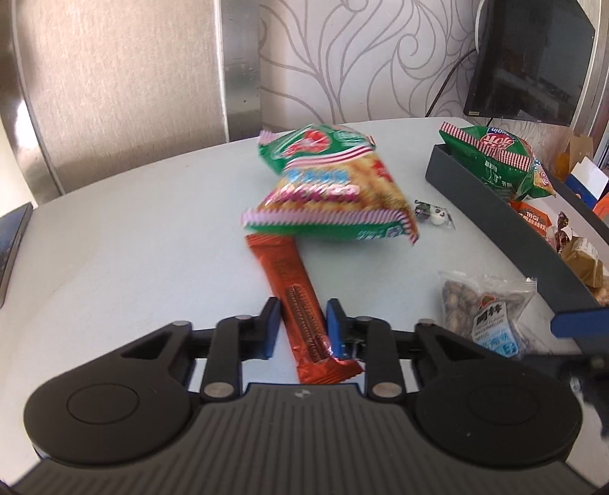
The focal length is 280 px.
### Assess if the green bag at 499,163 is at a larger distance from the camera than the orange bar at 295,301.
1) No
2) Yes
2)

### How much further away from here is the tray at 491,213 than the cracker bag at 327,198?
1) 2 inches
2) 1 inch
1)

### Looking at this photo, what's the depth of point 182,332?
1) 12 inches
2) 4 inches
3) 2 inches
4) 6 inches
2)

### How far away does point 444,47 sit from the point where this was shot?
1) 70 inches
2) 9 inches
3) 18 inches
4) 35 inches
3)

